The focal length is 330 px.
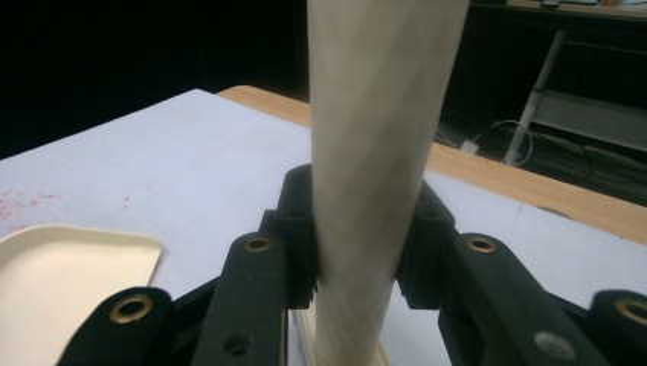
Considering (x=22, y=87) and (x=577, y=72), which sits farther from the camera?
(x=577, y=72)

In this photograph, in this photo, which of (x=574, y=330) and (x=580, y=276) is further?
(x=580, y=276)

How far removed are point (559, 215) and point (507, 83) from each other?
1.356m

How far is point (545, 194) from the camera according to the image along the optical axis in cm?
36.6

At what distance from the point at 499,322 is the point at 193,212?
306 millimetres

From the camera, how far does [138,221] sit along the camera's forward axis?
306mm

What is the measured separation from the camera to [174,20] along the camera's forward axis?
1.130 m

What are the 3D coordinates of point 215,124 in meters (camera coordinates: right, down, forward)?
(-0.149, -0.082, 0.462)

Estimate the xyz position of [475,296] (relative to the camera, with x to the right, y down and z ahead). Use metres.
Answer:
(0.028, 0.021, 0.060)

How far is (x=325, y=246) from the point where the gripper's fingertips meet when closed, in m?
0.037

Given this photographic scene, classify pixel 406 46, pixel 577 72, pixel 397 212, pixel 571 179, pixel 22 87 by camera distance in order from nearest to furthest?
pixel 406 46
pixel 397 212
pixel 22 87
pixel 577 72
pixel 571 179

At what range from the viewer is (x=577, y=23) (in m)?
0.828

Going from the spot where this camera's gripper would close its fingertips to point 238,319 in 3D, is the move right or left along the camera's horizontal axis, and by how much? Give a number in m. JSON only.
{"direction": "left", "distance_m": 0.022}

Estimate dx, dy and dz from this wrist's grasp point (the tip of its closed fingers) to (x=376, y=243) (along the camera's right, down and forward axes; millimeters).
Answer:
(3, 7, -39)

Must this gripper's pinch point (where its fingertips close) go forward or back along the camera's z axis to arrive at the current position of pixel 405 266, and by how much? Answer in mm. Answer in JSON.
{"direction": "back", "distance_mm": 30}

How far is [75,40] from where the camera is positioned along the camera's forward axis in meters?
0.920

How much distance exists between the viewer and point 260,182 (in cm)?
35.6

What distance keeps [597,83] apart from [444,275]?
1593 millimetres

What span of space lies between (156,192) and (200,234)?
86 millimetres

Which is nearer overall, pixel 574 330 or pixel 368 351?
pixel 574 330

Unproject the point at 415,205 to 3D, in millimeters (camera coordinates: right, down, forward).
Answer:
(21, 5, 75)

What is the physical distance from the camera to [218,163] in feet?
1.259

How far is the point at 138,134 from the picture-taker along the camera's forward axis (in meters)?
0.439

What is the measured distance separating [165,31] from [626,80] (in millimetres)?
1640

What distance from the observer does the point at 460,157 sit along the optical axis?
0.426 metres

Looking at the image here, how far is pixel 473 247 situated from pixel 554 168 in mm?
1826

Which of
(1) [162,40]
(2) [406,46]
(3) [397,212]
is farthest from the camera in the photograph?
(1) [162,40]
